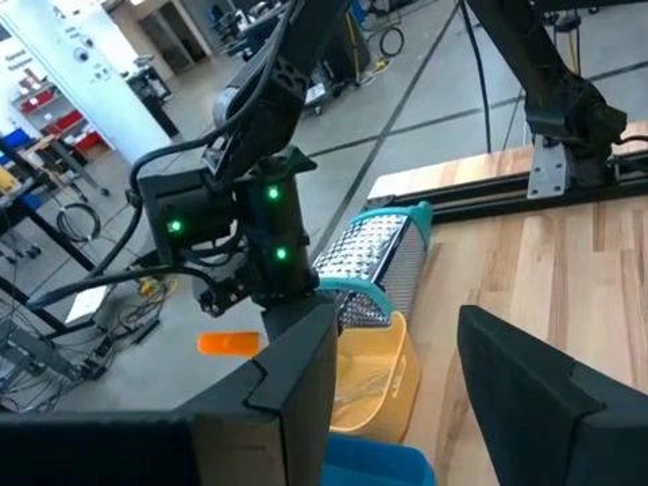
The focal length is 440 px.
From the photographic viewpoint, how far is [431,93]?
10.852 ft

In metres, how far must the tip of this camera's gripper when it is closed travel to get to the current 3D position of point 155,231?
0.295

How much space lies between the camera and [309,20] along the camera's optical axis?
1.174ft

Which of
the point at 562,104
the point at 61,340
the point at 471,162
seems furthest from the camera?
the point at 61,340

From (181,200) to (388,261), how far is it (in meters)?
0.261

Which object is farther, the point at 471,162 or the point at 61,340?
the point at 61,340

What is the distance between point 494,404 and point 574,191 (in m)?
0.574

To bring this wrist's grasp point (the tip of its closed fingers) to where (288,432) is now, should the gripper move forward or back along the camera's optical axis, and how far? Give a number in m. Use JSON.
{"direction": "back", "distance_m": 0.047}

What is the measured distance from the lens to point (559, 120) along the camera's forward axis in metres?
0.494

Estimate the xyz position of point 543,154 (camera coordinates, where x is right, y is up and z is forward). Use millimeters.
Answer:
(334, 135, 639)

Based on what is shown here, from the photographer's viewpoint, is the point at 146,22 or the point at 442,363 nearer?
the point at 442,363

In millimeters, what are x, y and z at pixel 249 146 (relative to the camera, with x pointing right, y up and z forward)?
(-59, 77, 354)

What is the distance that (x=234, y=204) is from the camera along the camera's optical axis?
0.381m

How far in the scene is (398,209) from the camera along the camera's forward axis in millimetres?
626

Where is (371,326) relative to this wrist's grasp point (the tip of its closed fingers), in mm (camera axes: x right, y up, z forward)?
(39, -79, 413)

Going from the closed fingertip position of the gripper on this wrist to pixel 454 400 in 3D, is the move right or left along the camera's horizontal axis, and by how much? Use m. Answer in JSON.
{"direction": "right", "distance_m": 0.119}

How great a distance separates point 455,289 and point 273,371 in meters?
0.528

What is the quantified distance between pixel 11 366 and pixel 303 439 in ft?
11.171

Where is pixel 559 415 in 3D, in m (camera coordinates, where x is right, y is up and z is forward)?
(0.034, -0.025, 0.060)

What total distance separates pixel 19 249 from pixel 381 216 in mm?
5555

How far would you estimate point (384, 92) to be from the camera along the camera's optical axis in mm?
3845

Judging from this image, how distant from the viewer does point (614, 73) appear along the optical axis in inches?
90.50

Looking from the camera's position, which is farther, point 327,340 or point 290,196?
point 290,196

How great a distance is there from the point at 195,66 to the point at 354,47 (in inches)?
114.24

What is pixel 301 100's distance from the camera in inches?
14.43

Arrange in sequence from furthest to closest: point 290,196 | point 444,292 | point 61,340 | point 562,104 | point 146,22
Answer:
point 146,22 > point 61,340 > point 444,292 > point 562,104 > point 290,196

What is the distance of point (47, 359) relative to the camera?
2.660m
